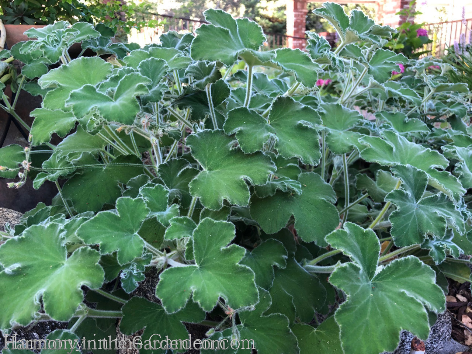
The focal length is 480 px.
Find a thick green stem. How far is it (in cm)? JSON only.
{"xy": [346, 188], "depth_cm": 56.2}
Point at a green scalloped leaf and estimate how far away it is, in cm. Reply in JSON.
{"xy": [209, 273], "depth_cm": 37.4}
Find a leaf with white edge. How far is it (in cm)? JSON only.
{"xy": [413, 158], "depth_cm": 49.8}
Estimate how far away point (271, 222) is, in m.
0.453
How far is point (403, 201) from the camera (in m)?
0.442
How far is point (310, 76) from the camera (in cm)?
43.3
